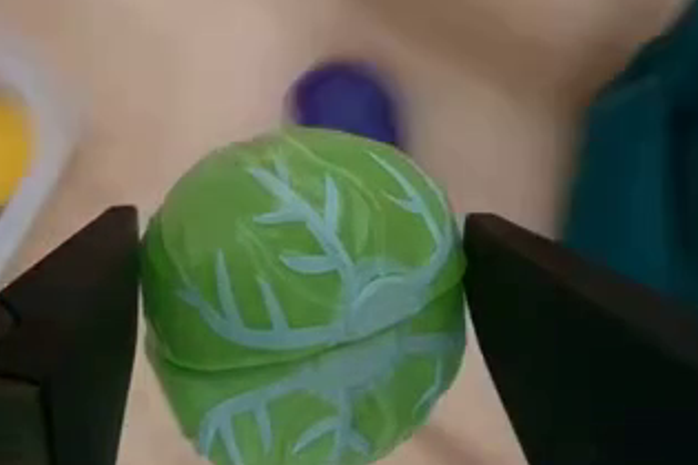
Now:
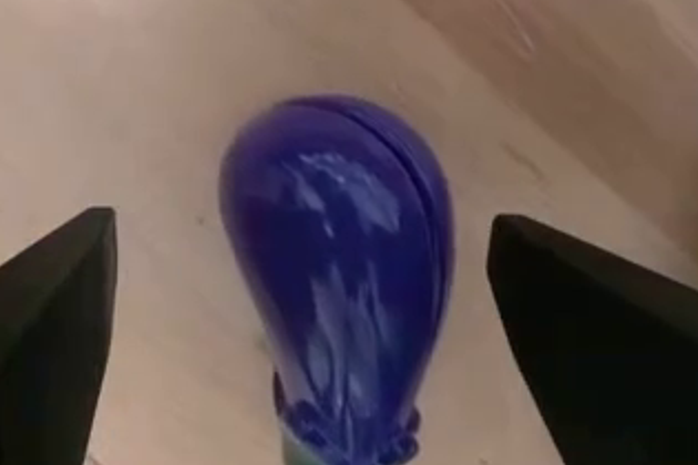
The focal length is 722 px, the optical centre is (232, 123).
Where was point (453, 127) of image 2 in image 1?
[404, 69]
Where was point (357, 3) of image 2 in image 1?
[345, 15]
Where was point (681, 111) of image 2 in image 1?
[517, 40]
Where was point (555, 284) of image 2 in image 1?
on the gripper
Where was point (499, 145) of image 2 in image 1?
[430, 73]
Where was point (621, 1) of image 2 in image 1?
out of view
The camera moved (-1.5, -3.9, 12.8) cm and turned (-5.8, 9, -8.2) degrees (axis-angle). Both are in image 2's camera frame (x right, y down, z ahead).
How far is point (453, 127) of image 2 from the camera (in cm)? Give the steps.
In image 1: (404, 69)
Lens distortion: small
Corrected for the turn = (404, 69) rotated by (5.8, -9, 8.2) degrees = (300, 14)
Disparity in x = 300 - 453 = -153 px
Pixels from centre = 300 - 232 = 68 px
Depth = (focal length * move right - pixels from centre * move ahead) / disparity = (722 * (-1.5) - 68 * 12.8) / (-153) = (-1083 - 870.4) / (-153) = -1953.4 / (-153) = 12.8 cm
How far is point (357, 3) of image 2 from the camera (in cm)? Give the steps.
In image 1: (345, 15)
Lens distortion: small
Corrected for the turn = (345, 15) rotated by (5.8, -9, 8.2) degrees = (252, -50)
Disparity in x = 252 - 357 = -105 px
Pixels from centre = 252 - 232 = 20 px
Depth = (focal length * move right - pixels from centre * move ahead) / disparity = (722 * (-1.5) - 20 * 12.8) / (-105) = (-1083 - 256) / (-105) = -1339 / (-105) = 12.8 cm
